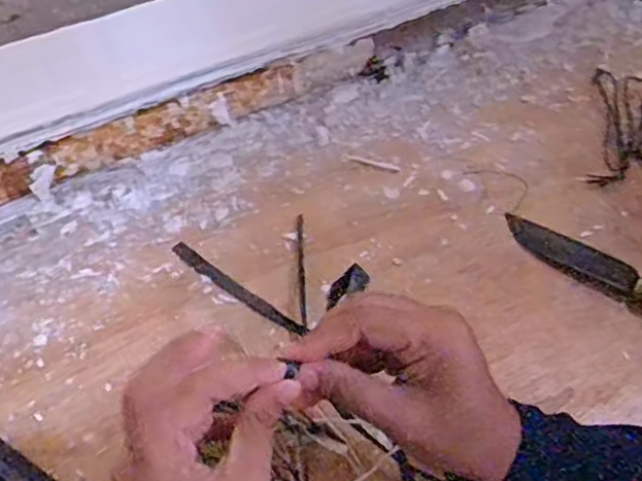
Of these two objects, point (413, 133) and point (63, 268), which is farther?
point (413, 133)

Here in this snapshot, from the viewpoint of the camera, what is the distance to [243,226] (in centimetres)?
52.8

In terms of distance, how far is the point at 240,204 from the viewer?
54.1 centimetres

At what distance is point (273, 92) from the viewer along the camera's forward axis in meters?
0.591

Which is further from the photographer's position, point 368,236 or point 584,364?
point 368,236

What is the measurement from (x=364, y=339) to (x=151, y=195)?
11.81 inches

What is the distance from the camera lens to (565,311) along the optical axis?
0.481 metres

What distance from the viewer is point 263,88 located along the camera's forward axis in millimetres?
581

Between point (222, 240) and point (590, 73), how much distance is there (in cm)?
39.2

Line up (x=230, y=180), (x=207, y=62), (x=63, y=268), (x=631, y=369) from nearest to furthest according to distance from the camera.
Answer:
1. (x=631, y=369)
2. (x=63, y=268)
3. (x=230, y=180)
4. (x=207, y=62)

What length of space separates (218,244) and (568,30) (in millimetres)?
425

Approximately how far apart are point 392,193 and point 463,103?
13.3 centimetres

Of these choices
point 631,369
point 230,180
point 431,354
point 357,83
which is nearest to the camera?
point 431,354

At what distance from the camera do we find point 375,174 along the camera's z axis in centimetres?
56.2

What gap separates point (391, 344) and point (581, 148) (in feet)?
1.200

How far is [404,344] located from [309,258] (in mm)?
216

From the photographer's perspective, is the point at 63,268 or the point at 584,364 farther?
the point at 63,268

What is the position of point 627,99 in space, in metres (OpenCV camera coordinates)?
(0.287, -0.132, 0.618)

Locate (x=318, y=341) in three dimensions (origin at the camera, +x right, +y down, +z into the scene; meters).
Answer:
(-0.001, 0.046, 0.310)

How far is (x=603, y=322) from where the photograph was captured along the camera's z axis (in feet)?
1.558

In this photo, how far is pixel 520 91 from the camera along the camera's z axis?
2.052 feet

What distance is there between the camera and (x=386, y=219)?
20.73 inches

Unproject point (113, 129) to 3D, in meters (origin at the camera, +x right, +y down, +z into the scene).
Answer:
(-0.164, -0.088, 0.538)
